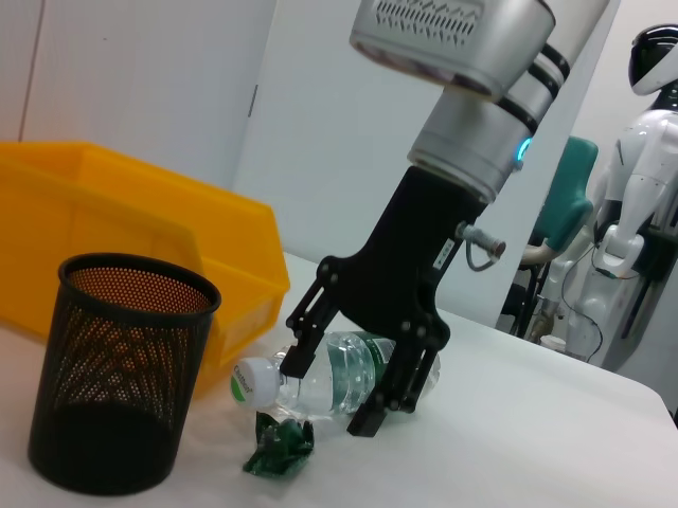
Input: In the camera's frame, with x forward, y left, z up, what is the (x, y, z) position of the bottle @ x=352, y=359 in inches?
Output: (18.2, -0.6, -2.9)
